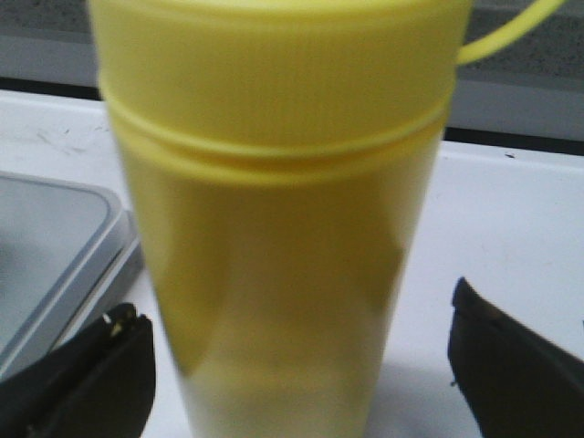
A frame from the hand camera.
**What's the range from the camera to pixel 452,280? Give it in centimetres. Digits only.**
23.5

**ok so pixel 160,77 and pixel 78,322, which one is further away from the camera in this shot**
pixel 78,322

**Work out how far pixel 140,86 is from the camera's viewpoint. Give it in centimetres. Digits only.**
7.9

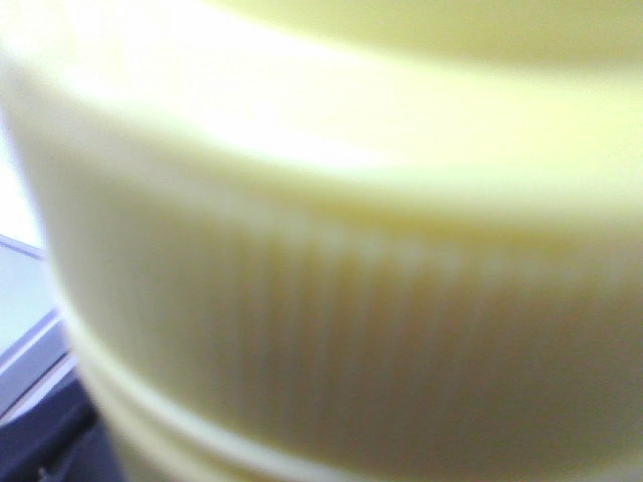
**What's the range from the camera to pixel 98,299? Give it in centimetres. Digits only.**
15.7

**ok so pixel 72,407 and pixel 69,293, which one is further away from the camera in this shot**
pixel 69,293

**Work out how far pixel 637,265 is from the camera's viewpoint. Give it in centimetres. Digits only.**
14.1

